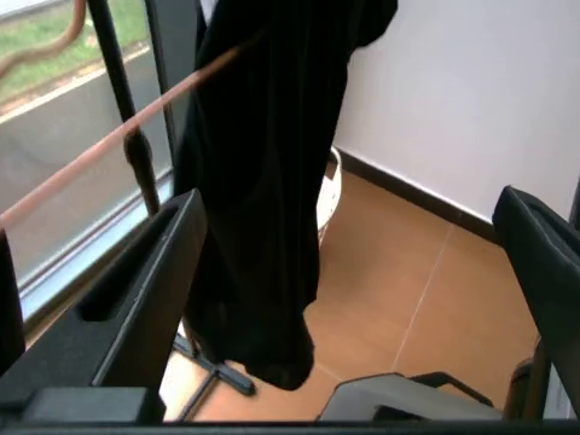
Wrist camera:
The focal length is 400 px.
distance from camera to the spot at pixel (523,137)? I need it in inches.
Around 49.9 inches

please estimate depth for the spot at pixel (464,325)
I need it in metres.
Around 1.303 metres

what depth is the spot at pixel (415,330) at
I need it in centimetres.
Around 128.8 centimetres

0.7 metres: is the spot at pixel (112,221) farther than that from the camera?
Yes

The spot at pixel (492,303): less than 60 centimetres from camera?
No

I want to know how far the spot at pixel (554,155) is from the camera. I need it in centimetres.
Around 124.3 centimetres

